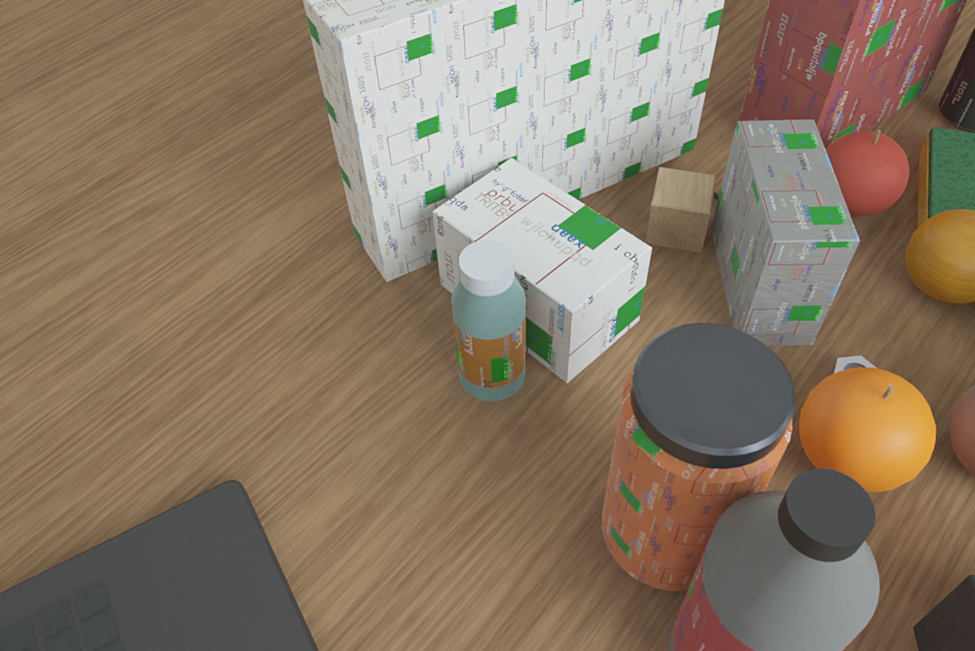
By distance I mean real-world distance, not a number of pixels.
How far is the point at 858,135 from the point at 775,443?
0.339m

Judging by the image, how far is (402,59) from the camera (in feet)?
1.531

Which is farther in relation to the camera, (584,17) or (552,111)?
(552,111)

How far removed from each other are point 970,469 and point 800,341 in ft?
0.403

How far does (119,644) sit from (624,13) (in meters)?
0.464

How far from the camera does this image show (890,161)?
0.573 metres

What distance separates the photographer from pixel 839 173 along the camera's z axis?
1.915 feet

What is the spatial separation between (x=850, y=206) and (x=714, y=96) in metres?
0.175

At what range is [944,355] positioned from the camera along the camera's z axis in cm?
53.6

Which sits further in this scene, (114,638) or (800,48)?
(800,48)

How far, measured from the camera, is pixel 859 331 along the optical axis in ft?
1.804

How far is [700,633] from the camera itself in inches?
14.24

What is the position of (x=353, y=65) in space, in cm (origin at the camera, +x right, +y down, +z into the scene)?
(-7.3, -14.1, 45.3)

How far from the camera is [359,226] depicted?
1.946ft

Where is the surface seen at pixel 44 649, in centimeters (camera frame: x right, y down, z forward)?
(-22.6, 16.5, 42.5)

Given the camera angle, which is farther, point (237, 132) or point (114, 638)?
point (237, 132)

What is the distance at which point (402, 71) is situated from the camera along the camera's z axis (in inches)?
18.60
